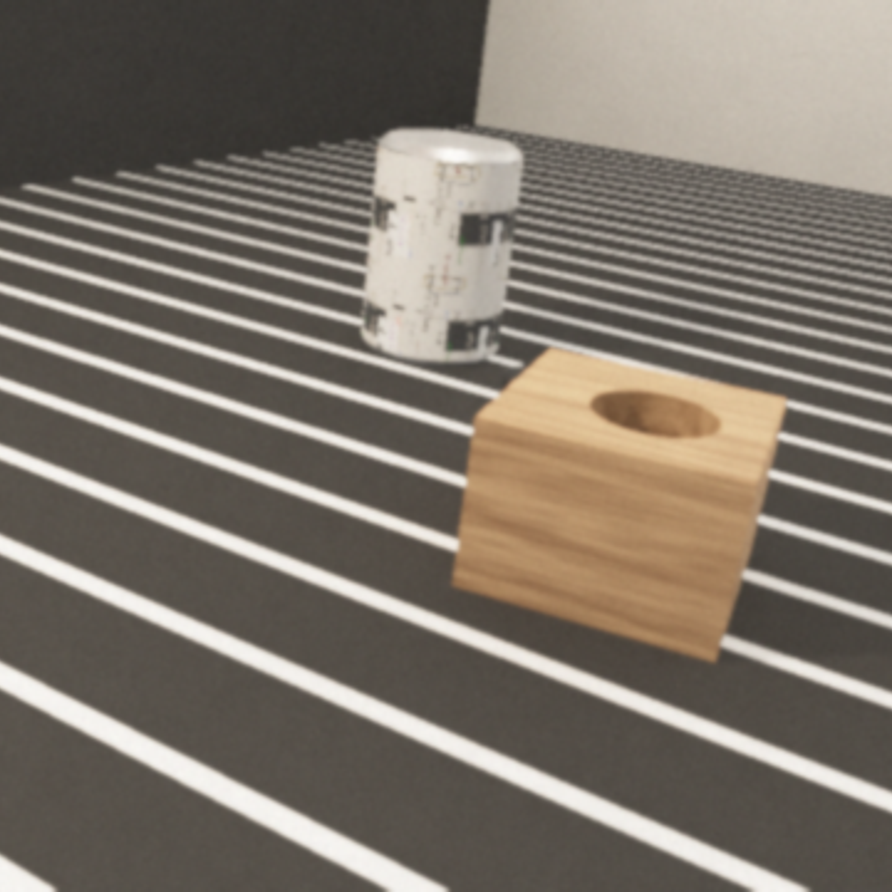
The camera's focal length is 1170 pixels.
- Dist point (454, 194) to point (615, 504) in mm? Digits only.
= 252
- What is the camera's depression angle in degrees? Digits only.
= 22
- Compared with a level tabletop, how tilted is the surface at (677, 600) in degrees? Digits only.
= 90
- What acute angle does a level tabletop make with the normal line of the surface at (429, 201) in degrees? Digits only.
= 0
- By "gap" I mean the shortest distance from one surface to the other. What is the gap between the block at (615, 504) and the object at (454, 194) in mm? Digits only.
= 148
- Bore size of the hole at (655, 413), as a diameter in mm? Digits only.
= 44
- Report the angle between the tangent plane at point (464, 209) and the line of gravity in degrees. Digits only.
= 0
